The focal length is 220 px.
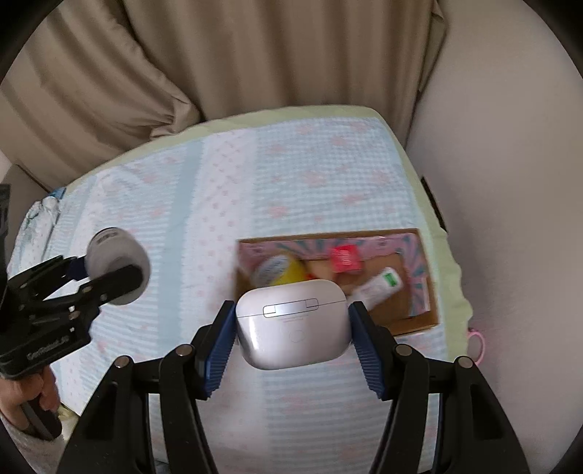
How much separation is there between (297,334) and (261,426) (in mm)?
383

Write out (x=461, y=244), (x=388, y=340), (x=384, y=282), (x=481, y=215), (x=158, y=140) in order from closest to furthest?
(x=388, y=340)
(x=384, y=282)
(x=481, y=215)
(x=461, y=244)
(x=158, y=140)

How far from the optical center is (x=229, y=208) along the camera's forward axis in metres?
0.521

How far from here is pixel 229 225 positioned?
503mm

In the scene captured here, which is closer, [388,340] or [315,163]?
[388,340]

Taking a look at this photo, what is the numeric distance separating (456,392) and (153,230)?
650 mm

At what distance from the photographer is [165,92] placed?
56.0cm

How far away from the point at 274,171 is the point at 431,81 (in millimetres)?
637

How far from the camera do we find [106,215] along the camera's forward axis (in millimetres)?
574

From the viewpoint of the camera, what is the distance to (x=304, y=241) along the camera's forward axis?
0.375 metres

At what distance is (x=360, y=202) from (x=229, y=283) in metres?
0.339

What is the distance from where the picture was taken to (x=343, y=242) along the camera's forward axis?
0.374m

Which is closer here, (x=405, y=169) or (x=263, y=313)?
(x=263, y=313)

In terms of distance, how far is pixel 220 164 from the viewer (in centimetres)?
58.5

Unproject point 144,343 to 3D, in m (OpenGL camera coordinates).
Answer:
(-0.344, -0.221, -0.404)

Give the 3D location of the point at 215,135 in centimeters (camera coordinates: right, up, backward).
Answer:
(-25.0, 37.1, -63.7)

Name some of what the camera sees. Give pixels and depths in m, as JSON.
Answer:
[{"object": "open cardboard box", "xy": [424, 292], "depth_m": 0.322}, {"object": "white earbud case", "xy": [292, 325], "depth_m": 0.090}, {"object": "yellow tape roll", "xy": [281, 272], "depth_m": 0.360}, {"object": "bed", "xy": [320, 190], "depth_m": 0.512}, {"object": "red block", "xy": [344, 258], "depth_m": 0.337}, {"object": "white bottle", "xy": [378, 286], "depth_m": 0.361}]

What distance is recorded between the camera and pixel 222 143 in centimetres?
62.0
